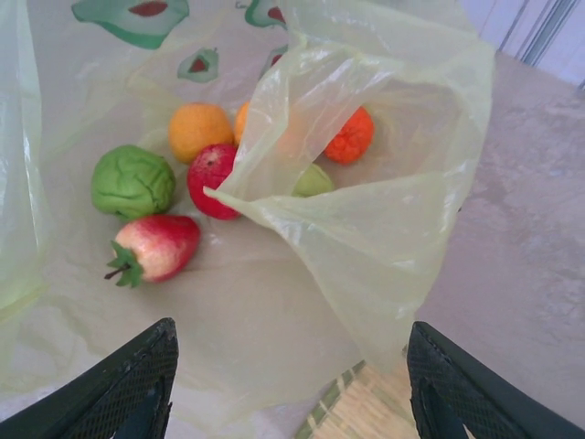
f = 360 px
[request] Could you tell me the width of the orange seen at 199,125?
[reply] Best guess: 0.061 metres.
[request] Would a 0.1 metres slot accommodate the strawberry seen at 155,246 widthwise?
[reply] Yes.
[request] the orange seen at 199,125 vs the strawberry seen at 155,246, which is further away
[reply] I think the orange.
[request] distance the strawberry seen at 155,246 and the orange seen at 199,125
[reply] Roughly 0.124 metres in a straight line.
